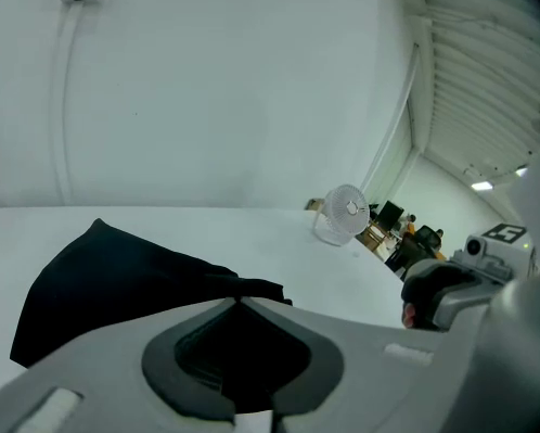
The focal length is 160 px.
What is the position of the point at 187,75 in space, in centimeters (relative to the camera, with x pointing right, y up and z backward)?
(-18.1, 33.9, -28.4)

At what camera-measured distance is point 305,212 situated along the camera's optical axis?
0.664 m

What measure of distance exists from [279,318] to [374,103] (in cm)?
136.4

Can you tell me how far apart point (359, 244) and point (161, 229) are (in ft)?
2.102

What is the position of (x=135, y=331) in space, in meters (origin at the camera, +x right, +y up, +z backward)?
(-0.062, -0.056, -0.052)

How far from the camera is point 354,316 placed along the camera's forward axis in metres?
0.295

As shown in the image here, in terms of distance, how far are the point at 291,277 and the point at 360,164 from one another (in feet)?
4.231

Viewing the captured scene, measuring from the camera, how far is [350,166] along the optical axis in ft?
3.793

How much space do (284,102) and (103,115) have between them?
0.534 m

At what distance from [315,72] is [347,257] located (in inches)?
26.14

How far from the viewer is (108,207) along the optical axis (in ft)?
0.899

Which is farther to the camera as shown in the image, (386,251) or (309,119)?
(386,251)

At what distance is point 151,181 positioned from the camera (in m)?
0.368

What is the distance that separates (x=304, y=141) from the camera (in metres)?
0.684

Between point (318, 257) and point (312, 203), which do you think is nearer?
point (318, 257)

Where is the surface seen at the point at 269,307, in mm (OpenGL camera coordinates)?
(1, -53, -89)

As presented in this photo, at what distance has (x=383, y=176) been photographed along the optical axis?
289.6 centimetres

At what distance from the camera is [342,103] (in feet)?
2.305

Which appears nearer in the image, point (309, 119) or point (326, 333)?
point (326, 333)

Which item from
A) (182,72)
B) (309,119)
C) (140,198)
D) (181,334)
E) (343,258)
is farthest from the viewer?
(309,119)

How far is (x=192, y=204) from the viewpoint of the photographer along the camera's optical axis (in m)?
0.497

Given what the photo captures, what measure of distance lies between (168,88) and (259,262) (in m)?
0.450

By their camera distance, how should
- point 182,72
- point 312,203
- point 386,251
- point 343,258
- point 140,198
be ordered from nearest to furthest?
point 182,72 < point 140,198 < point 343,258 < point 312,203 < point 386,251
